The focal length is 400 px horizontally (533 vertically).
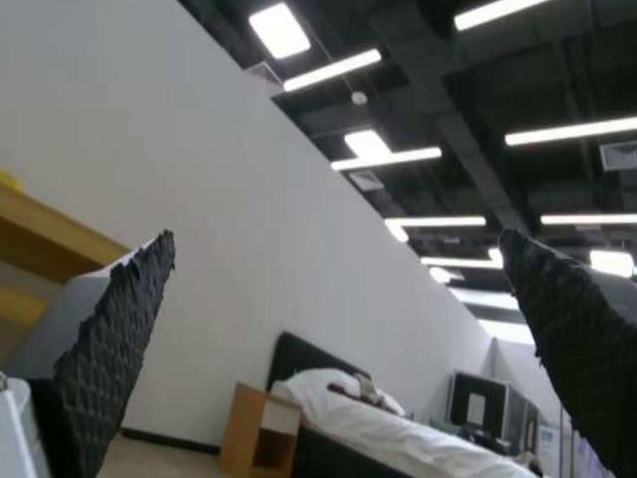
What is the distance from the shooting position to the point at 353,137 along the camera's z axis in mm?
6199

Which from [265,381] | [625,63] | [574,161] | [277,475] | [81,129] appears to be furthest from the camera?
[574,161]

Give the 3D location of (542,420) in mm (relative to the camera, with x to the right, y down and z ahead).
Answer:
(3315, 2019, 5966)

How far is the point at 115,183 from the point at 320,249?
1826 mm

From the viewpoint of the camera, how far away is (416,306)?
4944 millimetres

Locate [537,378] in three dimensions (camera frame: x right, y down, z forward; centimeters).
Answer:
(347.0, 166.1, 639.6)

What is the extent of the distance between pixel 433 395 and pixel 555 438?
1.59 meters

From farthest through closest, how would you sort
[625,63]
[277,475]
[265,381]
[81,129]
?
[625,63] > [265,381] > [277,475] > [81,129]

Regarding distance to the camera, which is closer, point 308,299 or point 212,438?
point 212,438

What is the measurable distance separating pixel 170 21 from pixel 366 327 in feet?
9.17

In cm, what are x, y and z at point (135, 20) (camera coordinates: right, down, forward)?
(-111.3, -100.0, 241.3)

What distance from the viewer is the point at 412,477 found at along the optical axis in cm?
229.1

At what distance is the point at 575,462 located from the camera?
4.14m

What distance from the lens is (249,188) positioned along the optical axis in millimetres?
3064

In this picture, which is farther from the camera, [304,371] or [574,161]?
[574,161]

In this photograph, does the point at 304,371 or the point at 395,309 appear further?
the point at 395,309

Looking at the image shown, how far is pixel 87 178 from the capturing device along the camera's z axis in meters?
2.21

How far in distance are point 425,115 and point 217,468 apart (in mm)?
4197

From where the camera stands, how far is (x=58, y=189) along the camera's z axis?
210.3 centimetres

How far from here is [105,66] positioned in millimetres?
2282

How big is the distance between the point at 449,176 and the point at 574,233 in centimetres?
215.9

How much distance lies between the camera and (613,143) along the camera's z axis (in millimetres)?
4721

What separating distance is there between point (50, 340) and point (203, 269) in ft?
9.17
